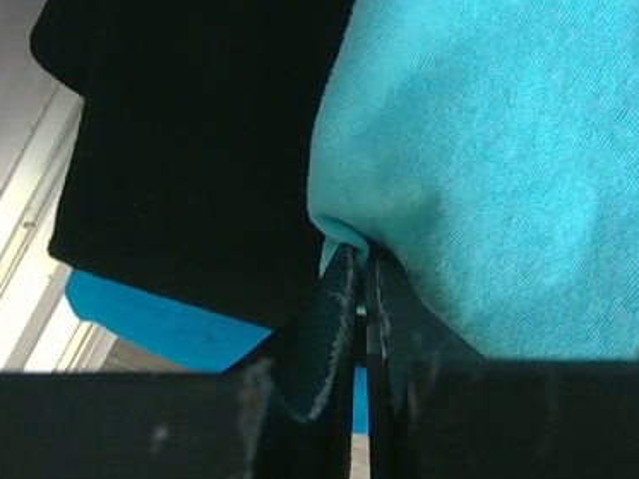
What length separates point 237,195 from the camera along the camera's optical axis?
14.8 centimetres

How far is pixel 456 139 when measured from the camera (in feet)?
0.378

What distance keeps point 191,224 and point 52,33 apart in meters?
0.055

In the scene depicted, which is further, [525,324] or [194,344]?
[194,344]

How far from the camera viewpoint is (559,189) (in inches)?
4.50

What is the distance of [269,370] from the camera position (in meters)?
0.083

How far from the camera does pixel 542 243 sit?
11.7cm

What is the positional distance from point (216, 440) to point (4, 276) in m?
0.276

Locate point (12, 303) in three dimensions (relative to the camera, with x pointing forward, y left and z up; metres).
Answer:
(0.283, 0.122, -0.025)

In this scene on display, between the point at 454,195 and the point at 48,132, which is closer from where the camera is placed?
the point at 454,195

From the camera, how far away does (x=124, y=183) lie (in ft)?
0.496

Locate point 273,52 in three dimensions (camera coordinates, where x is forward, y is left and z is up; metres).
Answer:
(0.138, 0.009, 0.039)

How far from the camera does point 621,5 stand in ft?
0.338

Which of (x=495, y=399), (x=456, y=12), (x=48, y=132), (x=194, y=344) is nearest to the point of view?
(x=495, y=399)

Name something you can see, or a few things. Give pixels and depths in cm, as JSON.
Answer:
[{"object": "turquoise shirt", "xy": [638, 74], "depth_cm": 10.6}]

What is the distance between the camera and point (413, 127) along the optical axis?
0.384 ft

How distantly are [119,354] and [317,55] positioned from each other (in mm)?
149

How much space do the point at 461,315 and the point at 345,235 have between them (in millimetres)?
27
